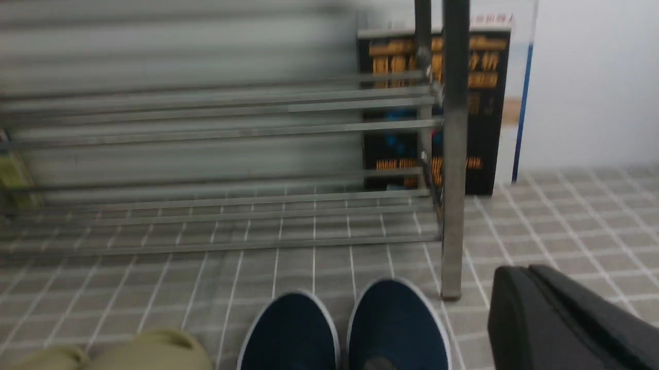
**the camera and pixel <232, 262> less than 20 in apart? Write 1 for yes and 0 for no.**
0

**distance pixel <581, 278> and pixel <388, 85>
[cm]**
32 cm

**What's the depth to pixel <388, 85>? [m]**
0.60 m

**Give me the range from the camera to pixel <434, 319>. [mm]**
421 mm

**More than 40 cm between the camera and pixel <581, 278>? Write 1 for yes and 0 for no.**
1

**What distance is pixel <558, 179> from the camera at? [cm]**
71 cm

